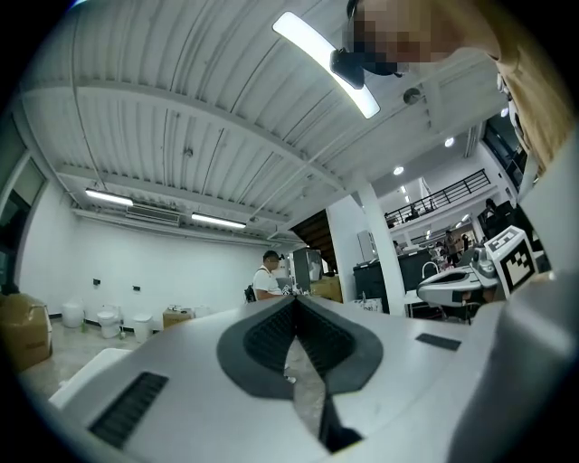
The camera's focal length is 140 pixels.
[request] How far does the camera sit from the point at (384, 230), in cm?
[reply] 178 centimeters.
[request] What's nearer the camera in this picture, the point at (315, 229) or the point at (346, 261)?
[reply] The point at (346, 261).
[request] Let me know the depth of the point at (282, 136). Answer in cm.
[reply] 155 centimeters.
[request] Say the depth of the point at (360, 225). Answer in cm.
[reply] 384 centimeters.
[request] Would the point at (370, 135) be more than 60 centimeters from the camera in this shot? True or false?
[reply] True.
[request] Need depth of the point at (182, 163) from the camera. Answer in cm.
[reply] 160 centimeters.
